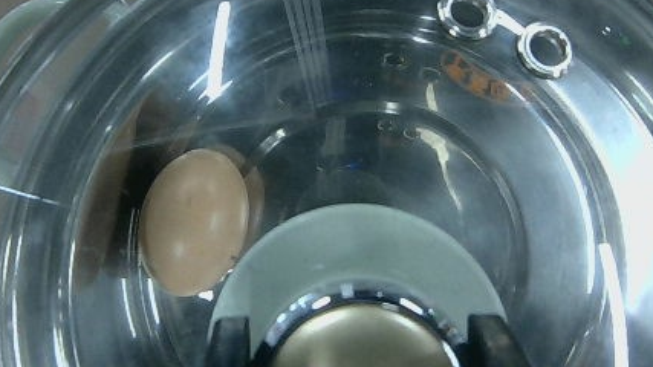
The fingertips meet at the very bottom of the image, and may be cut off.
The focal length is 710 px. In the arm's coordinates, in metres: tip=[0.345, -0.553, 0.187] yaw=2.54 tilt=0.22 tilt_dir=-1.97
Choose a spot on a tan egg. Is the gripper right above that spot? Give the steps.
Tan egg: pixel (198, 207)
Spot straight below the gripper: (356, 355)
Error right in the picture ≈ -0.056 m
Error up in the picture ≈ 0.029 m
Picture right, in the arm's axes = (cos(yaw), sin(yaw)) = (cos(2.54), sin(2.54)) = (-0.824, 0.566)
Picture up, in the arm's axes = (-sin(yaw), cos(yaw)) = (-0.566, -0.824)
Move = error right × picture right + error up × picture up = -0.056 × (-0.824, 0.566) + 0.029 × (-0.566, -0.824) = (0.030, -0.056) m
New position = tip + move = (0.345, -0.553) + (0.030, -0.056) = (0.375, -0.609) m
Distance to move = √(0.030² + (-0.056)²) = 0.064 m
Lined up (within 0.02 m)? 0.064 ≥ 0.02, so no
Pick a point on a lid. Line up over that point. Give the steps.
Lid: pixel (435, 61)
Spot straight below the gripper: (356, 355)
Error right in the picture ≈ 0.031 m
Error up in the picture ≈ 0.078 m
Picture right, in the arm's axes = (cos(yaw), sin(yaw)) = (cos(2.54), sin(2.54)) = (-0.824, 0.566)
Picture up, in the arm's axes = (-sin(yaw), cos(yaw)) = (-0.566, -0.824)
Move = error right × picture right + error up × picture up = 0.031 × (-0.824, 0.566) + 0.078 × (-0.566, -0.824) = (-0.070, -0.047) m
New position = tip + move = (0.345, -0.553) + (-0.070, -0.047) = (0.275, -0.600) m
Distance to move = √((-0.070)² + (-0.047)²) = 0.084 m
Lined up already (within 0.02 m)? 0.084 ≥ 0.02, so no
